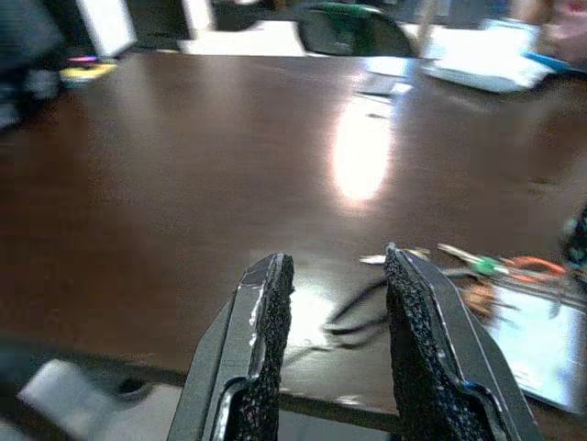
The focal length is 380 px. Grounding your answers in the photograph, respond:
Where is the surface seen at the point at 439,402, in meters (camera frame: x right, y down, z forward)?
(0.026, 0.032, 0.065)

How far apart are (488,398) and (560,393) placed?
0.209 metres

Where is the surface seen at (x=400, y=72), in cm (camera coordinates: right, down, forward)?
(17.7, -24.6, 61.9)

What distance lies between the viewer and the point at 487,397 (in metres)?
0.061

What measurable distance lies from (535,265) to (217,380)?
0.299 m

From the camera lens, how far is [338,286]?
28.3cm

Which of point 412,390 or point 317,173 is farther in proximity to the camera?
point 317,173

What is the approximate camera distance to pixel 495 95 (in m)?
0.544

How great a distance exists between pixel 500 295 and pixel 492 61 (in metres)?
0.463

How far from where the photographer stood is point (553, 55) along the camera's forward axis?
585 millimetres

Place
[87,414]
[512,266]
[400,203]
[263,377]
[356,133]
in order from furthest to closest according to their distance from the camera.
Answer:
[87,414], [356,133], [400,203], [512,266], [263,377]

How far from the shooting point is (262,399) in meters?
0.069

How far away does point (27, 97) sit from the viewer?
1.856 feet

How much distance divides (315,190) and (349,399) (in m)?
0.211

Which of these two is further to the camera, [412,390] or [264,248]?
[264,248]

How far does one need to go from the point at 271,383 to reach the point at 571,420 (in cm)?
22.0

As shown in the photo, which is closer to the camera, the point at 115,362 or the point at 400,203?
the point at 115,362

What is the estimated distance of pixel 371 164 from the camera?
0.413 meters

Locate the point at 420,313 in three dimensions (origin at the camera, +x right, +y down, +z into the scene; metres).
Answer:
(0.027, 0.020, 0.079)

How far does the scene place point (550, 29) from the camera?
587 mm

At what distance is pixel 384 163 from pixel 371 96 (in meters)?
0.187

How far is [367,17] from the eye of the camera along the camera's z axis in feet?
3.016

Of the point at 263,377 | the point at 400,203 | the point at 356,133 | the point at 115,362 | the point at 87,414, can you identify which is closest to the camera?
the point at 263,377
